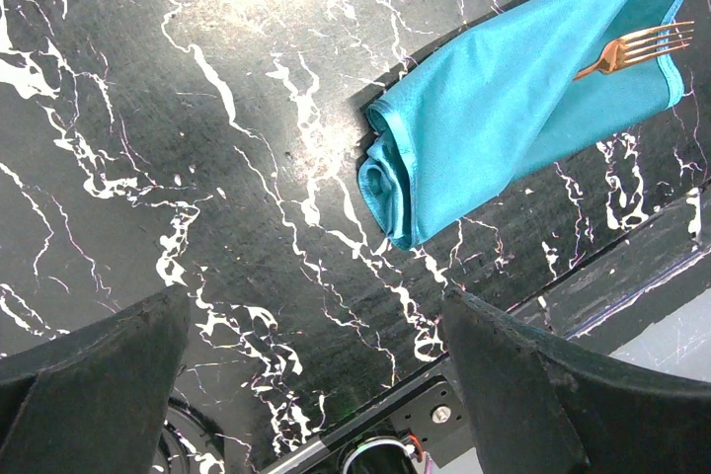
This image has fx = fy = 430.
(1) What forward advance puts the fingertips level with the fork at pixel (638,46)? In centimeters, please. Number only.
Solution: 22.1
(2) Tell me which way, left or right, the TCP should go for the fork at pixel (638,46).
Solution: right
